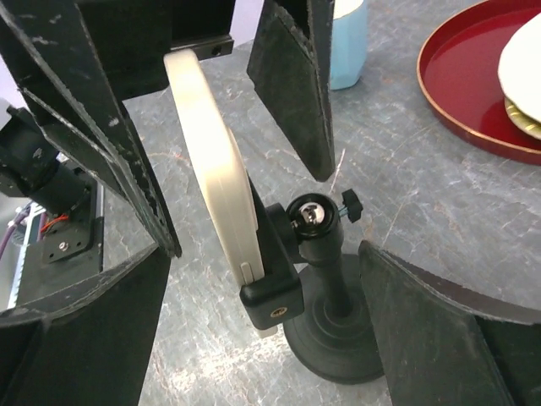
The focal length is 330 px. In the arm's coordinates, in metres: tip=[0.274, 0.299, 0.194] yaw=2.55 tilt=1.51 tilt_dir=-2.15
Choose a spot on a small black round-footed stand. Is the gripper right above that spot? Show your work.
Small black round-footed stand: at (334, 334)
Where the gripper would land: (264, 249)
Gap right in the picture ≈ 0.017 m
Gap up in the picture ≈ 0.005 m (as if seen from straight overhead; perspective puts the point's pixel below the landing spot)
Picture right, in the arm's axes = (cos(yaw), sin(yaw)) = (cos(2.55), sin(2.55)) = (-0.830, 0.558)
Picture up, in the arm's axes = (-sin(yaw), cos(yaw)) = (-0.558, -0.830)
Move = gap right × picture right + gap up × picture up = 0.017 × (-0.830, 0.558) + 0.005 × (-0.558, -0.830) = (-0.017, 0.005) m
New position = tip + move = (0.274, 0.299) + (-0.017, 0.005) = (0.257, 0.304) m
Length of the move = √((-0.017)² + 0.005²) = 0.018 m
Lined up (within 0.02 m)? 0.018 < 0.02, so yes
